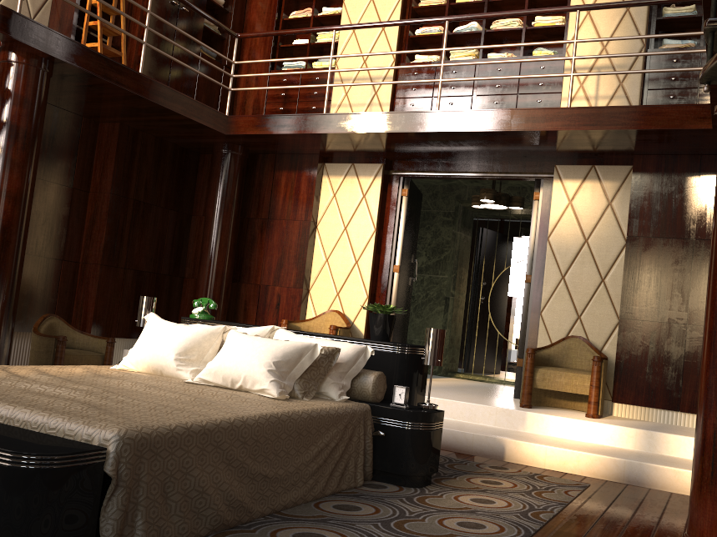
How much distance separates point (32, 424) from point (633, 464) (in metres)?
3.26

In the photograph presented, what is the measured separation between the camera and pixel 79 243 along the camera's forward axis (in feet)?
20.9

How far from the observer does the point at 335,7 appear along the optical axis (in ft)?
23.3

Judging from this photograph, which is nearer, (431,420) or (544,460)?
(431,420)

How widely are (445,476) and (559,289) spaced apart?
2.33 metres

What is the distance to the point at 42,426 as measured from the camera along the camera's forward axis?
7.23ft

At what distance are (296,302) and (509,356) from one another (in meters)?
2.48

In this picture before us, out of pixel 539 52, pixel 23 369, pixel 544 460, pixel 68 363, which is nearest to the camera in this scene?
pixel 23 369

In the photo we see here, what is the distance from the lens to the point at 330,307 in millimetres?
6552

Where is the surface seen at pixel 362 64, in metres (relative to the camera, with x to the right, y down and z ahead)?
(0.04, -1.84, 6.69)

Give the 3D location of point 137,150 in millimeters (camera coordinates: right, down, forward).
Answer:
(-1935, -1033, 6553)

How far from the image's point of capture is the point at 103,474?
82.6 inches

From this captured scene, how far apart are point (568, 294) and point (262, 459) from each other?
3.55 meters

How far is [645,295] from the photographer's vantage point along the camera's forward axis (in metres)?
5.27

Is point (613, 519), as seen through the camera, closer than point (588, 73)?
Yes

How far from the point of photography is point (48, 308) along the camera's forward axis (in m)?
6.13

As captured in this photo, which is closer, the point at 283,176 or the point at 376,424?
the point at 376,424

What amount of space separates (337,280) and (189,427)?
4226 mm

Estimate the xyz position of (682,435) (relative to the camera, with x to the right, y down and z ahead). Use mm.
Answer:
(1989, 1028, 4480)

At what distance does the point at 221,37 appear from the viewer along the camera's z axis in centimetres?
725

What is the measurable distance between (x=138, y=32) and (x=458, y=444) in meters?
4.30

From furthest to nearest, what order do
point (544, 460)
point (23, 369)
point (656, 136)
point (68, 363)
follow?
point (68, 363) → point (656, 136) → point (544, 460) → point (23, 369)

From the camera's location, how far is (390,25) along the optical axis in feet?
19.0
